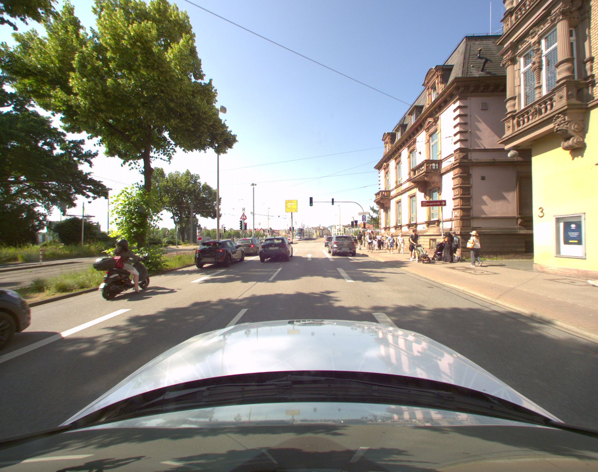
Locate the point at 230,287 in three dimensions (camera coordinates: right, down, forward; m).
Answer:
(-2.22, 1.60, 6.81)

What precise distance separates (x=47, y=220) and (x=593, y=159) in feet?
186

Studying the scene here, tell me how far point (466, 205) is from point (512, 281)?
24.2 ft

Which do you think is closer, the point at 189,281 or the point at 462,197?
the point at 189,281

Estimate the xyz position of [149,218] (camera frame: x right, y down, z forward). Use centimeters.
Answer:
(-727, -77, 1057)

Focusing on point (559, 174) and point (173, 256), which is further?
point (173, 256)

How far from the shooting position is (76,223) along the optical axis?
2937 centimetres

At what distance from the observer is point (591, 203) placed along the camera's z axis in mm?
6926

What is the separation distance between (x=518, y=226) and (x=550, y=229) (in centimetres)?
589

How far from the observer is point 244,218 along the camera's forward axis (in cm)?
2555

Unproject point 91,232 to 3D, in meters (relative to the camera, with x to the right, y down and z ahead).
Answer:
(-29.30, -0.29, 30.90)

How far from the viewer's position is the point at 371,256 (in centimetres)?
1612

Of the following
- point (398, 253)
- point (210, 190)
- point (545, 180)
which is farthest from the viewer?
point (210, 190)

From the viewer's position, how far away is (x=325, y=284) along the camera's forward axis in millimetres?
6918

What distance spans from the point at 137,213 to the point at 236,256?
5.16 meters

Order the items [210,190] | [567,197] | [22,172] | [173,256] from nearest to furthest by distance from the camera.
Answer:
[567,197], [173,256], [22,172], [210,190]

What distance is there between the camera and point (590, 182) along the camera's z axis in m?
6.96

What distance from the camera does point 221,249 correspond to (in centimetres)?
1152

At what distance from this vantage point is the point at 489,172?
13046 millimetres

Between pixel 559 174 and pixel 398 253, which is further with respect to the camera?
pixel 398 253

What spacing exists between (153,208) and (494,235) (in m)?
18.3

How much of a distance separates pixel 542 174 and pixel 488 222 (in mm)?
5206

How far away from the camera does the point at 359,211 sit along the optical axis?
28.4 meters
